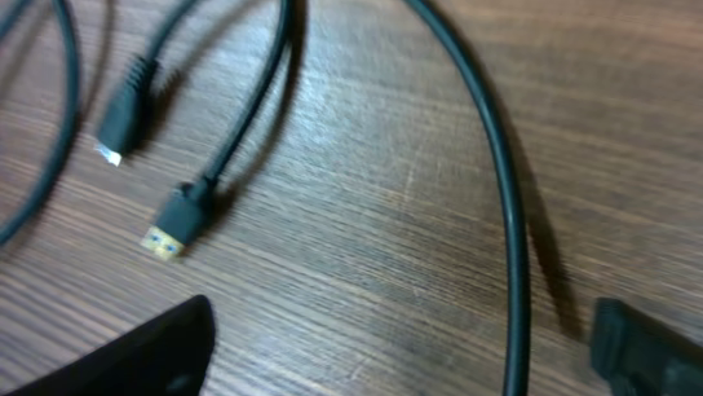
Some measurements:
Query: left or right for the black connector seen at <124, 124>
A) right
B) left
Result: B) left
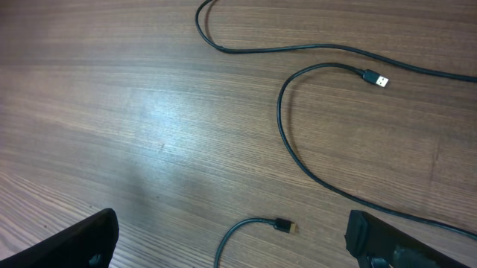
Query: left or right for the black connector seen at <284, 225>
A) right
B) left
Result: A) right
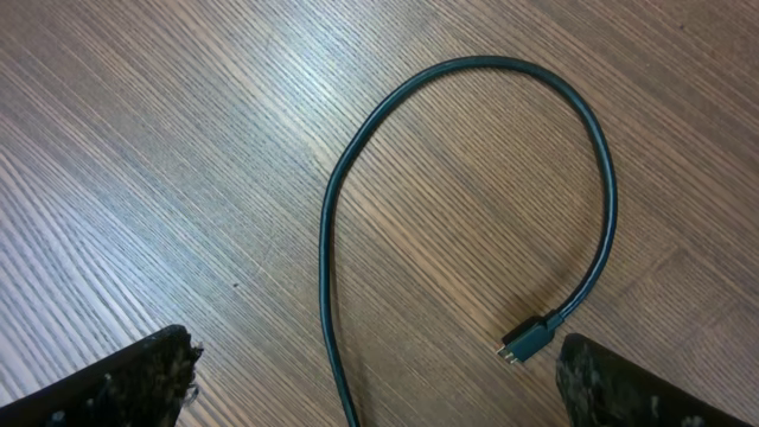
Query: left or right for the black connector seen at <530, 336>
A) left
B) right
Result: B) right
